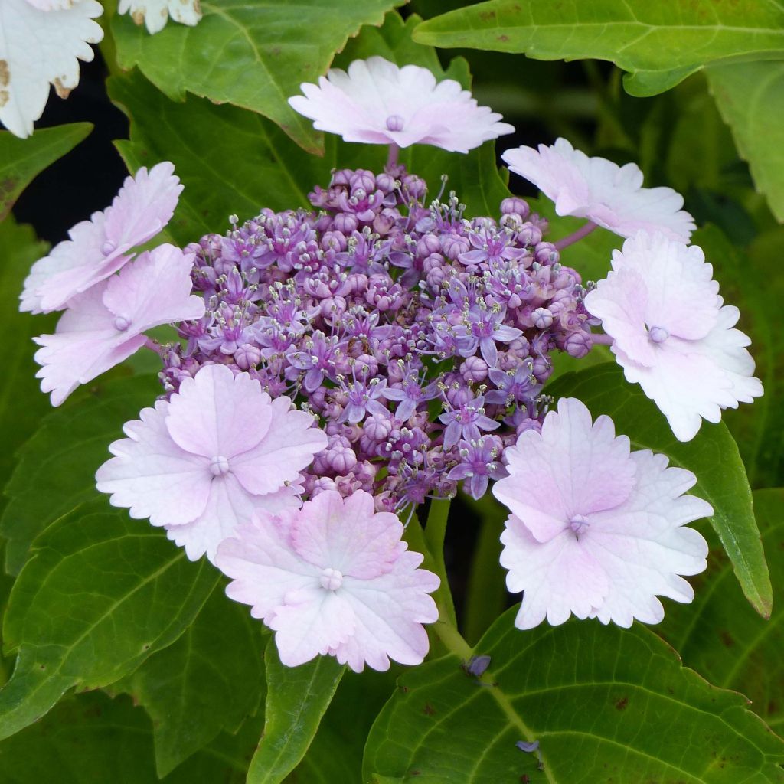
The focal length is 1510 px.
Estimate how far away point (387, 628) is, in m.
0.225
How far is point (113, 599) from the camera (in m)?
0.261
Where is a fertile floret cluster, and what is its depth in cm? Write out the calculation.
Pixel: (391, 329)
Edge pixels: (194, 285), (583, 354)
Size in the image = √((583 - 194)² + (354 - 285)²) = 395 px
Real size ≈ 6.5 cm
Depth = focal length · real size / size in the image = 1510 · 6.5 / 395 = 24.8 cm
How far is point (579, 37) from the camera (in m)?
0.286
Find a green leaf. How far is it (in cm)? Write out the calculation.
Pixel: (692, 458)
Edge pixels: (593, 368), (772, 601)
Size in the image = √((772 - 593)² + (601 - 368)²) = 294 px
Real size ≈ 4.8 cm
Depth = focal length · real size / size in the image = 1510 · 4.8 / 294 = 24.7 cm
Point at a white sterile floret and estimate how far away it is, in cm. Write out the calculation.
Pixel: (396, 106)
Edge pixels: (289, 99), (511, 125)
Size in the image = √((511 - 289)² + (125 - 99)²) = 224 px
Real size ≈ 4.2 cm
Depth = focal length · real size / size in the image = 1510 · 4.2 / 224 = 28.3 cm
